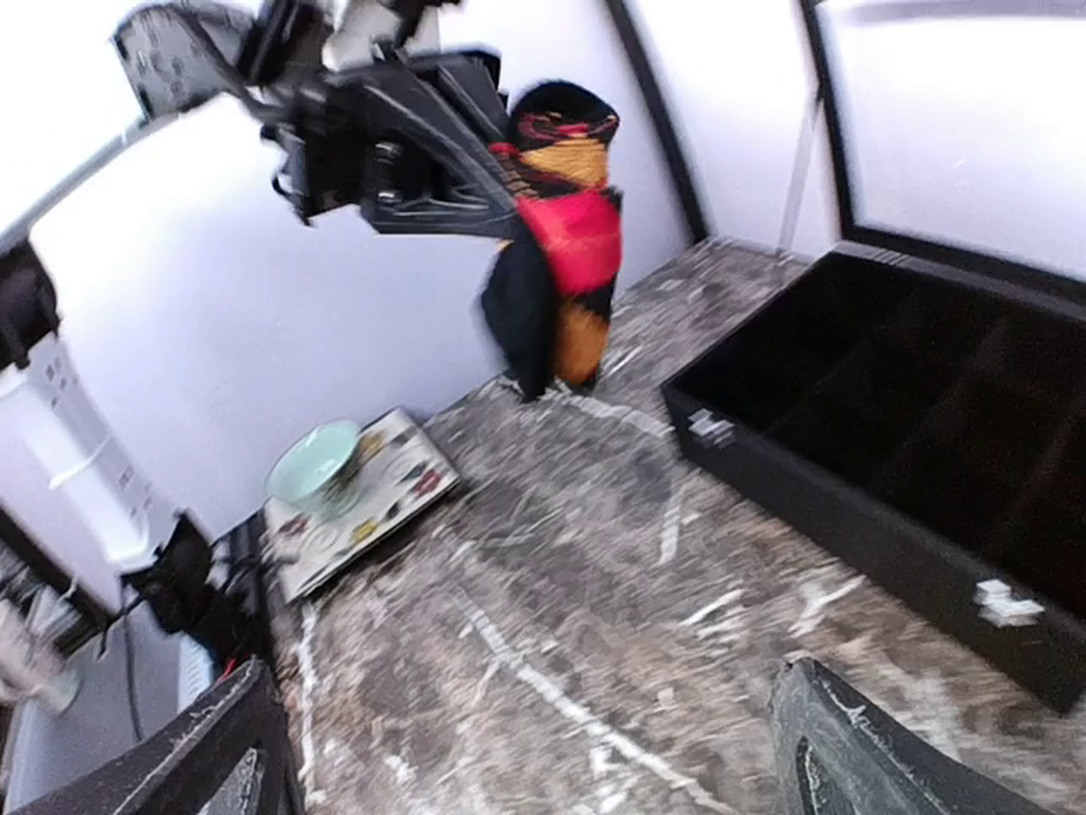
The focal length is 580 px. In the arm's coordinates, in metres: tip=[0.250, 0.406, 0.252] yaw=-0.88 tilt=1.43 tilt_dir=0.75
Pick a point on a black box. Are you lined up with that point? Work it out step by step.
Black box: at (895, 406)
Going straight down, the gripper lands: below the picture
Offset right in the picture ≈ 0.200 m
Offset up in the picture ≈ 0.247 m
Picture right, in the arm's axes = (cos(yaw), sin(yaw)) = (cos(-0.88), sin(-0.88)) = (0.637, -0.771)
Picture up, in the arm's axes = (-sin(yaw), cos(yaw)) = (0.771, 0.637)
Move = offset right * picture right + offset up * picture up = 0.200 * (0.637, -0.771) + 0.247 * (0.771, 0.637) = (0.318, 0.003) m
New position = tip + move = (0.250, 0.406) + (0.318, 0.003) = (0.568, 0.409) m
Length of the move = sqrt(0.318^2 + 0.003^2) = 0.318 m
Lined up (within 0.02 m)? 0.318 >= 0.02, so no
